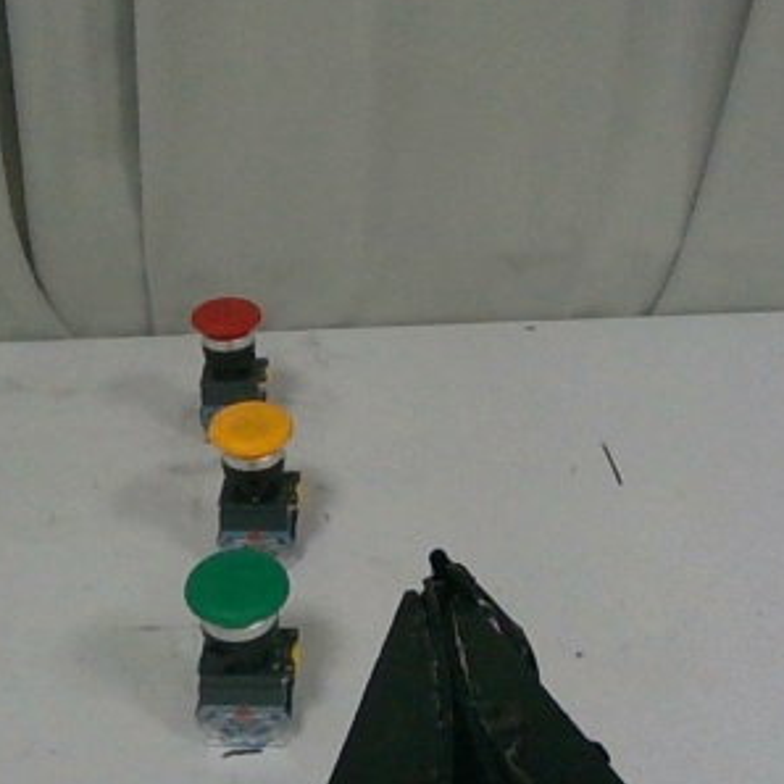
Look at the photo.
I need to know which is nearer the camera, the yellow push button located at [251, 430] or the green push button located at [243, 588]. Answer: green push button
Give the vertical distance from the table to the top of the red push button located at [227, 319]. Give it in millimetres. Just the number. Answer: 76
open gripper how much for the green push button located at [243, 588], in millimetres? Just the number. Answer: 37
